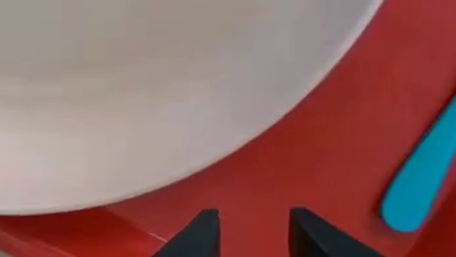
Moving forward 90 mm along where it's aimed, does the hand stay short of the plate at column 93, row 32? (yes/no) no
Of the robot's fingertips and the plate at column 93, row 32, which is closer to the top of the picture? The plate at column 93, row 32 is nearer the top of the picture than the robot's fingertips.
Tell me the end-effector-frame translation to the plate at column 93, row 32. Move 2.2 in to the left, 1.7 in up and 2.5 in forward.
